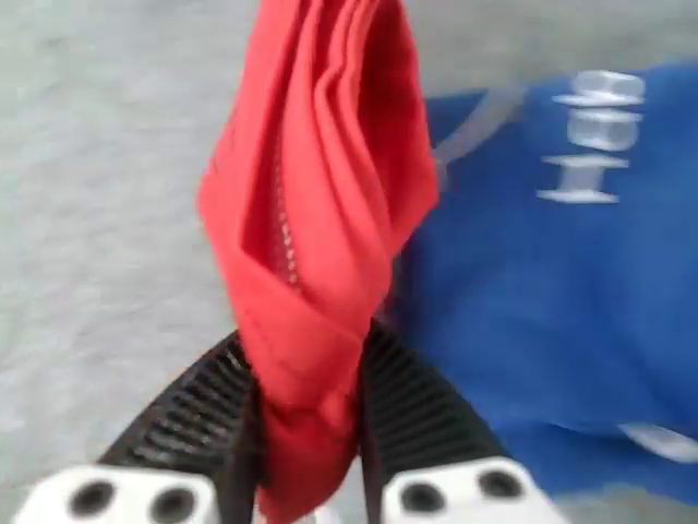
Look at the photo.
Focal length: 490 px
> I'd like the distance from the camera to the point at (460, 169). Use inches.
7.6 inches
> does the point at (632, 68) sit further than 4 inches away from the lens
yes
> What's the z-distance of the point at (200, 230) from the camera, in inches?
10.3 inches
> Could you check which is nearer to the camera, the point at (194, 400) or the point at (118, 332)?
the point at (194, 400)
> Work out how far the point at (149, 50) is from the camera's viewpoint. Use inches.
10.4 inches
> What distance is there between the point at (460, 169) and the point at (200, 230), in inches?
5.5 inches
